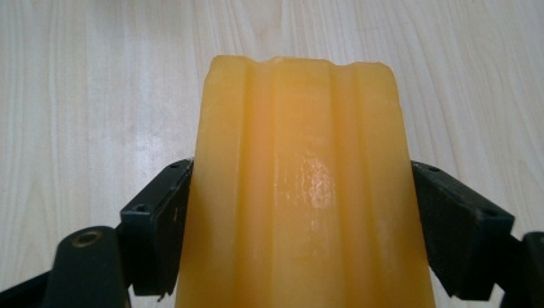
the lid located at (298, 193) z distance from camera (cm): 7.8
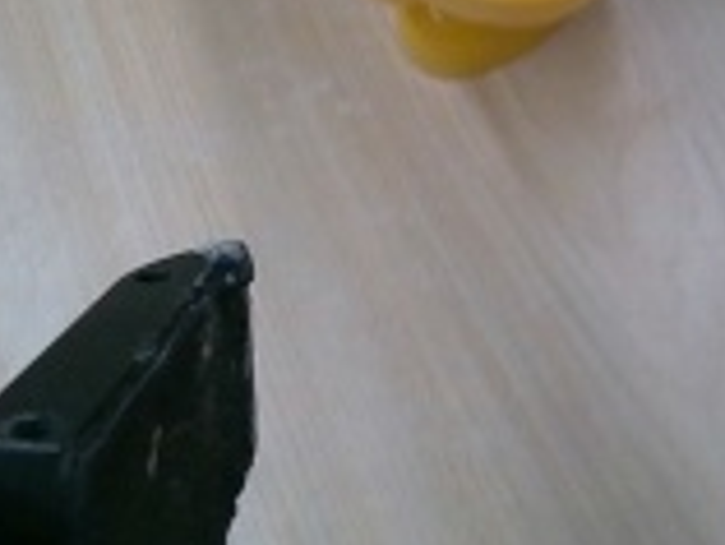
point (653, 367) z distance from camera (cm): 19.9
